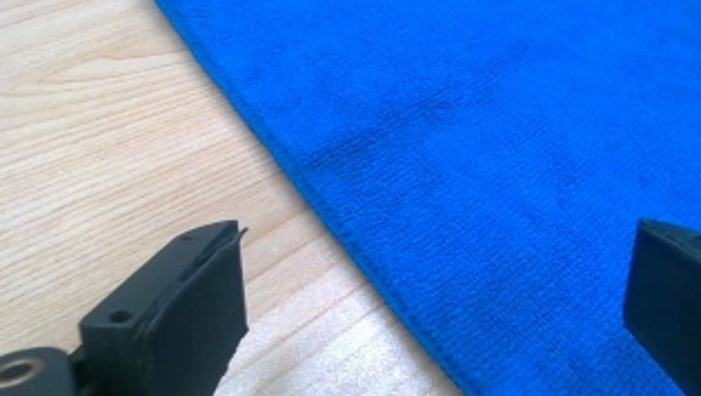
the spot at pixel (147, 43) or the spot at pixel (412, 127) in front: The spot at pixel (412, 127)
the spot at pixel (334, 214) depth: 14.7 cm
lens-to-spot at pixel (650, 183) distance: 15.4 cm
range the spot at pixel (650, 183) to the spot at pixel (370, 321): 10.5 cm
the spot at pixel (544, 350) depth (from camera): 12.3 cm
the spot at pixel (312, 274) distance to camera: 13.8 cm
